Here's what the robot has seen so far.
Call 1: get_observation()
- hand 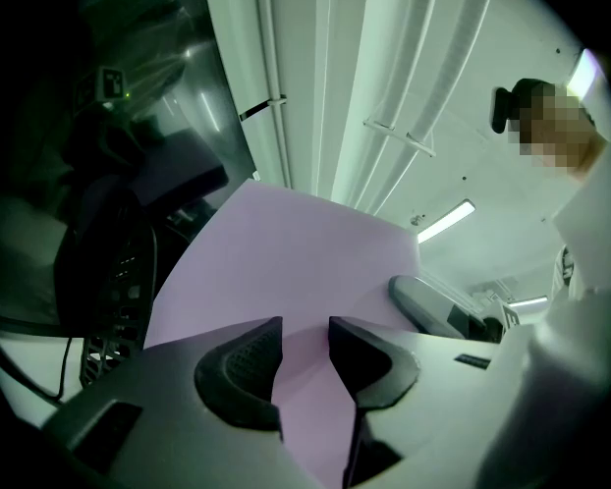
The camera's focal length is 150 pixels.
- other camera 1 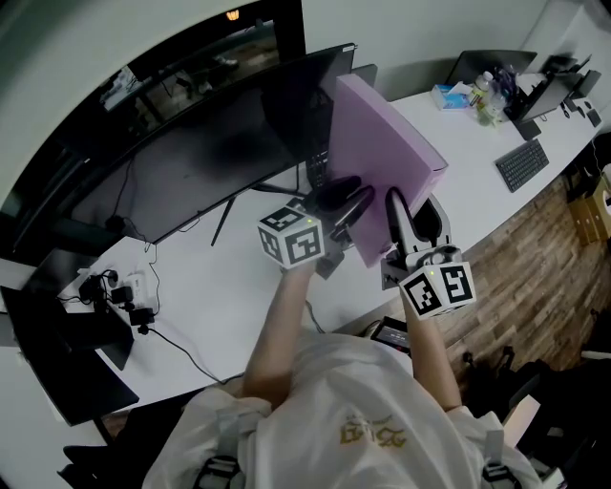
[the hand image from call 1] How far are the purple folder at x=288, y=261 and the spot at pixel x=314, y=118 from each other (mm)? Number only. 841
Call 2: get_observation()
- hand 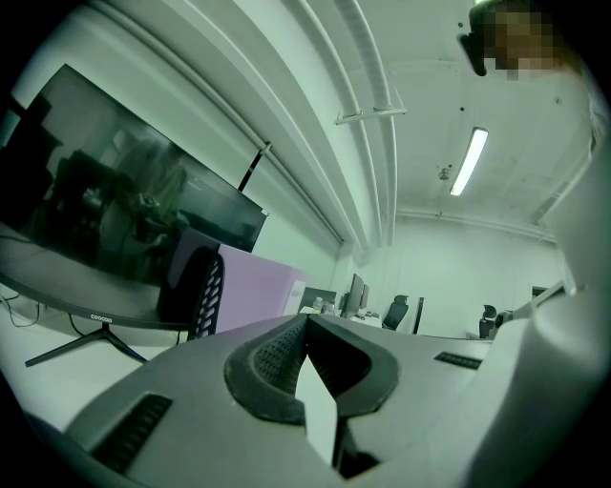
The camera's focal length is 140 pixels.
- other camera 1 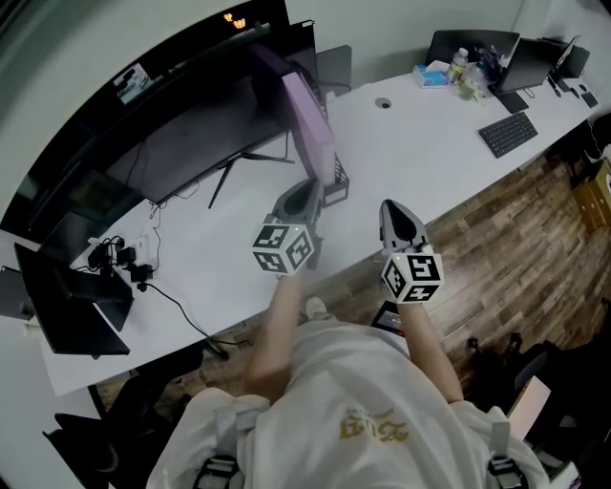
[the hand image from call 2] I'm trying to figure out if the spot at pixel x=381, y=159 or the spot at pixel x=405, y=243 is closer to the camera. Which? spot at pixel x=381, y=159
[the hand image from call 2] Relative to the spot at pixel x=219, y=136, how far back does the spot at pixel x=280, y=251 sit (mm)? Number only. 515
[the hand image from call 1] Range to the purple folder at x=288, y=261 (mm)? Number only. 123
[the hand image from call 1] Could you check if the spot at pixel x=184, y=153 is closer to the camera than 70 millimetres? No
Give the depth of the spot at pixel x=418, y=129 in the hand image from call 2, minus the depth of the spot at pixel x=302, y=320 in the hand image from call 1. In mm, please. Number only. 1238
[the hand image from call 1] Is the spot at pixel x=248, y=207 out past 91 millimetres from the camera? Yes
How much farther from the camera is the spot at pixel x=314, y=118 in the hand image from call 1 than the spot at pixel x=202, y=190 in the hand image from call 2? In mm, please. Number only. 384
